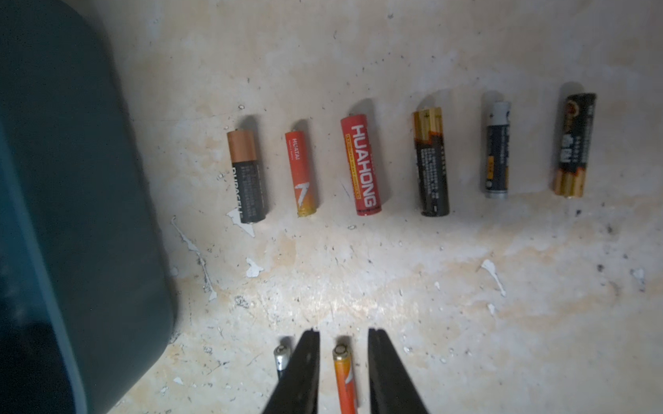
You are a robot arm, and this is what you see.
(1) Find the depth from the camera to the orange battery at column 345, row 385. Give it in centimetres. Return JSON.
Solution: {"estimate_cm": 15.9}
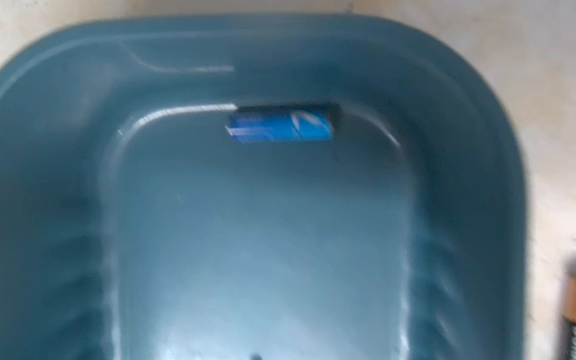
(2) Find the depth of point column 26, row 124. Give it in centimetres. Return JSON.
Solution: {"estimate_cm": 12.8}
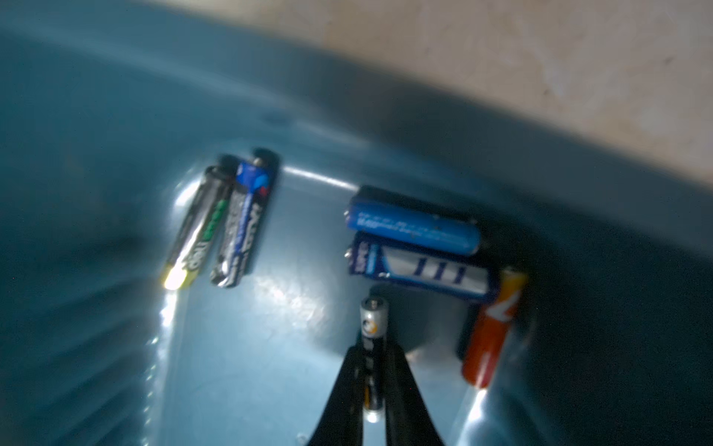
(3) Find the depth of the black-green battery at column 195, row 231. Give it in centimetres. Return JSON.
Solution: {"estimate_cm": 8.2}
